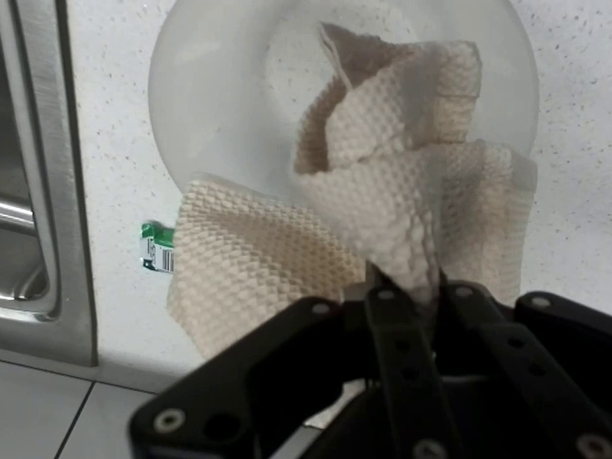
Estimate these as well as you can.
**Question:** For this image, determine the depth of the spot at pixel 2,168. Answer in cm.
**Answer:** 54.4 centimetres

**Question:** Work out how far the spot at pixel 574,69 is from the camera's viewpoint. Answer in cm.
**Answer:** 28.9 centimetres

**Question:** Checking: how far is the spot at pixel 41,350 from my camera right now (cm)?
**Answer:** 55.8 centimetres

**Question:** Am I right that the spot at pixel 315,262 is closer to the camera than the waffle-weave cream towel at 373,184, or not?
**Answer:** no

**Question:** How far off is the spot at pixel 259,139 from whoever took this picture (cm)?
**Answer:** 32.4 centimetres

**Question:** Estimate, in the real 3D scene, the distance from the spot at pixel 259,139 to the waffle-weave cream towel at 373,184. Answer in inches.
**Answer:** 7.9 inches

